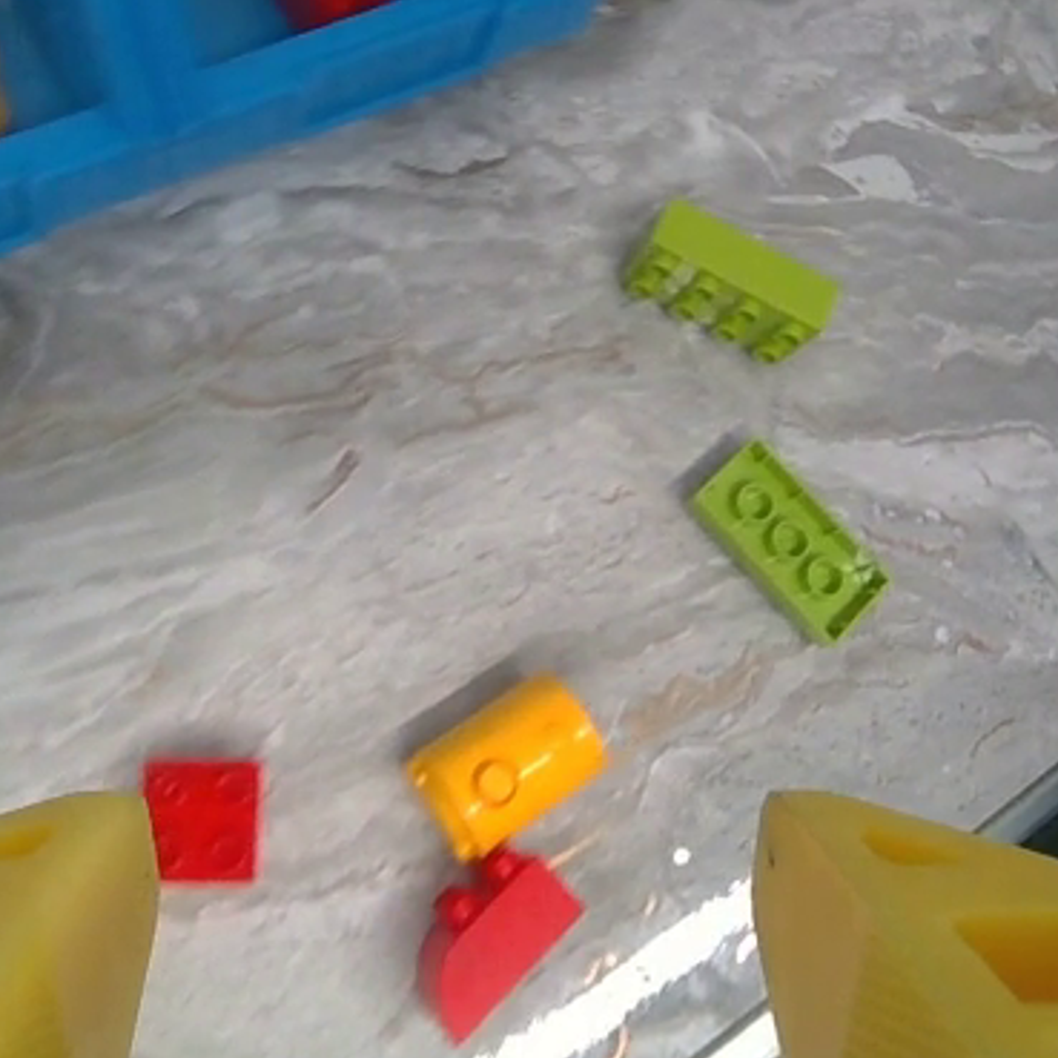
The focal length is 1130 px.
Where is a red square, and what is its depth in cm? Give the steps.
Location: (202, 818)
Edge pixels: (203, 758), (203, 884)
Span in the image = 884 - 758 = 126 px
Actual span: about 3.2 cm
Distance from the camera = focal length * actual span / span in the image = 1130 * 3.2 / 126 = 28.7 cm
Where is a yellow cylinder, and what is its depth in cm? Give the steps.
Location: (506, 764)
Edge pixels: (434, 814), (587, 714)
Span in the image = sqrt((587 - 434)^2 + (814 - 714)^2) = 183 px
Actual span: about 5.0 cm
Distance from the camera = focal length * actual span / span in the image = 1130 * 5.0 / 183 = 30.9 cm
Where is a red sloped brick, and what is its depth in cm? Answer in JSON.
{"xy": [494, 939], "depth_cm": 28.8}
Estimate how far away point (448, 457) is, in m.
0.356
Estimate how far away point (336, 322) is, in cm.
36.2
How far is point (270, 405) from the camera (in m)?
0.350
